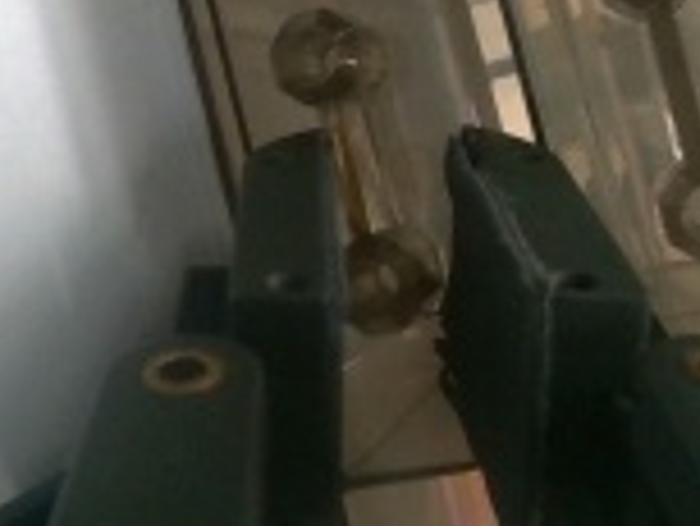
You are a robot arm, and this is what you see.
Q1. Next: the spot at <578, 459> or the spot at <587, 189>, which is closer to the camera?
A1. The spot at <578, 459> is closer to the camera.

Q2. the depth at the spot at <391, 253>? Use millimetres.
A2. Depth: 99 mm.

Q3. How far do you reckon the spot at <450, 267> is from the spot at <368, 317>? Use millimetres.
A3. I'd say 10 mm.

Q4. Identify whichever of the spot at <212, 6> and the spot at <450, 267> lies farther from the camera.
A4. The more distant is the spot at <212, 6>.

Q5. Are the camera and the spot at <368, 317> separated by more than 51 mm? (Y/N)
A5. Y

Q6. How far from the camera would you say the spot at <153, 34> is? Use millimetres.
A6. About 113 mm.

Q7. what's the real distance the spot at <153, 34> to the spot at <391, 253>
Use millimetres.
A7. Just about 39 mm.

